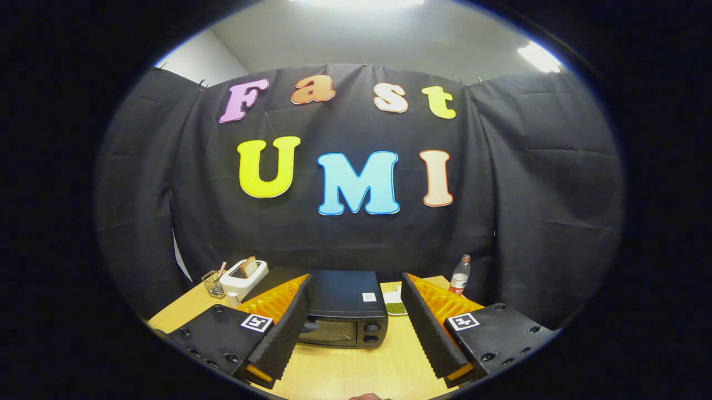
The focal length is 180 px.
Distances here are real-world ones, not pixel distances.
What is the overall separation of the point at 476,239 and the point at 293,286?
0.908 m

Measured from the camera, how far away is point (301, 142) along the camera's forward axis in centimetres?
71.3

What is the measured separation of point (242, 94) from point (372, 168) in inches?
35.13

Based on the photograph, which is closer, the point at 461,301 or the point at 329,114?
the point at 461,301

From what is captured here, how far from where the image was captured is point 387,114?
0.757 m

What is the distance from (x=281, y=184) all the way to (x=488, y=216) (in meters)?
0.984

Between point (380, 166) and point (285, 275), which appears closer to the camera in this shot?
point (285, 275)

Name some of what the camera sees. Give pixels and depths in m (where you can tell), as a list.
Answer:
- black toaster oven [346,310]: 0.300 m
- black cloth wall [166,222]
- white pop-up toaster [241,283]: 0.376 m
- tabletop [345,371]
- plastic bottle [459,274]: 0.500 m
- small wire holder [212,283]

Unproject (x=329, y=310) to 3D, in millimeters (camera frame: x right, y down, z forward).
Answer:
(-64, 251, 297)

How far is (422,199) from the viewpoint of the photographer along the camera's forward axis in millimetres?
788

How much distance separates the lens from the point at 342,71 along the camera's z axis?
0.720 m

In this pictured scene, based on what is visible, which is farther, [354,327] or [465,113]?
[465,113]

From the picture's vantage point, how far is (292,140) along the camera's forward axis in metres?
0.703

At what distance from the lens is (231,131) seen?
64.6 centimetres

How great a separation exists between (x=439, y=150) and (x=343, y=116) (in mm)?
492

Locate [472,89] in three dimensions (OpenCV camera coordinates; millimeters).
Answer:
(673, -786, 688)

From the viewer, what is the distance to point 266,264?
0.518 meters

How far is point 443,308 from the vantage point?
3.13 inches
